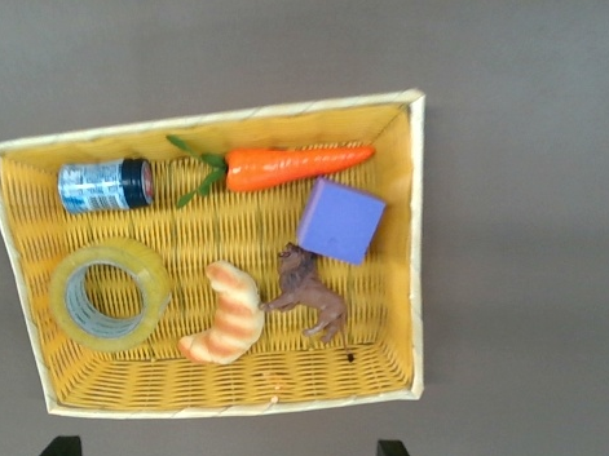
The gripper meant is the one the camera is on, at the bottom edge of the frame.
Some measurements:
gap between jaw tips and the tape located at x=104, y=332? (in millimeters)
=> Around 373 millimeters, I'd say.
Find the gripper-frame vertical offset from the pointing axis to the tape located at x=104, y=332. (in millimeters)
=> For the arm to point straight at the tape located at x=104, y=332, its up/down shift in the gripper frame is 44 millimeters down.
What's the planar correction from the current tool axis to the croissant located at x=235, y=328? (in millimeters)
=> Aligning the claw with the croissant located at x=235, y=328 in the gripper frame takes 18 millimeters left and 41 millimeters down.
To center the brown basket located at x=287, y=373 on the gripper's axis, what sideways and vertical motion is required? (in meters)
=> Move the gripper 0.036 meters right and 0.095 meters down.
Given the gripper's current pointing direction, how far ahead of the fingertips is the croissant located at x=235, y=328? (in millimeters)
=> About 347 millimeters along the axis.
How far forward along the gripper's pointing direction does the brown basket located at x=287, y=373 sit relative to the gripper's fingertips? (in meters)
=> Close to 0.364 meters.
